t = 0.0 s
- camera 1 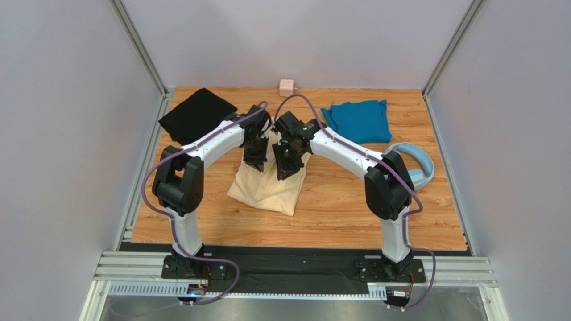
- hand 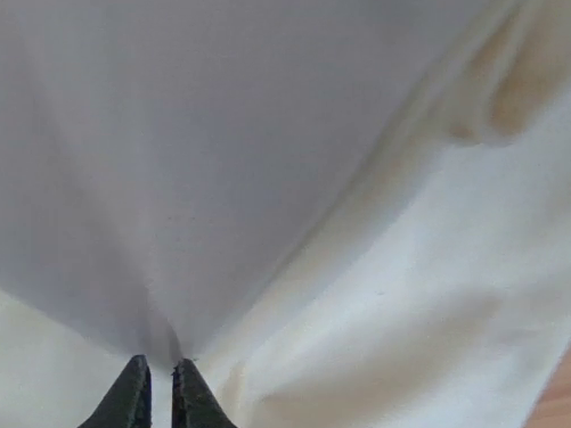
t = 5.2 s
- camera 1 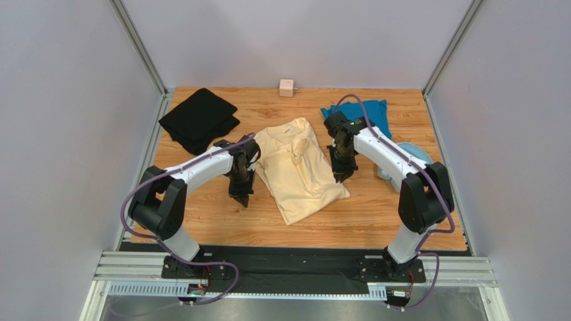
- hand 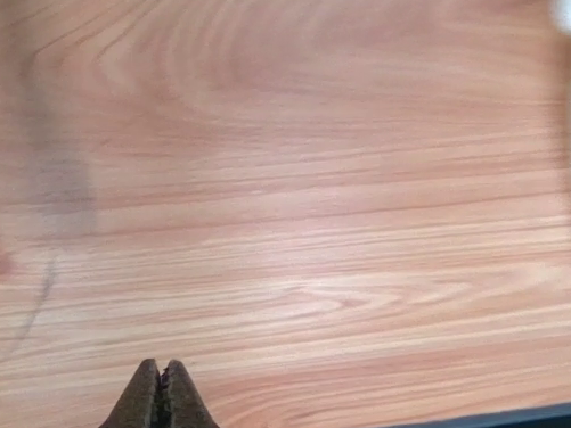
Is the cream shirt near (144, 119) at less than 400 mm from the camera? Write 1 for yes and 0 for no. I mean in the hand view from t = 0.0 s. 1
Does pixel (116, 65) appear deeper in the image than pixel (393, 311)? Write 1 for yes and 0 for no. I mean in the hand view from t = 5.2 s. 0
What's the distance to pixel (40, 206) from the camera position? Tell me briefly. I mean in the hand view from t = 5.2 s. Looks like 160 mm.
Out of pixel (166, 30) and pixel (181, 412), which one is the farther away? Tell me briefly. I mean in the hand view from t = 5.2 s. pixel (166, 30)
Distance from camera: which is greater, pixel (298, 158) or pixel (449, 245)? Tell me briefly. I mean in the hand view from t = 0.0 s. Pixel (449, 245), by depth.
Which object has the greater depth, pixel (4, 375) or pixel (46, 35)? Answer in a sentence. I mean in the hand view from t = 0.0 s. It would be pixel (4, 375).
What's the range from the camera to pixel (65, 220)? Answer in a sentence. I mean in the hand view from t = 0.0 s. Pixel (65, 220) sits about 170 mm away.
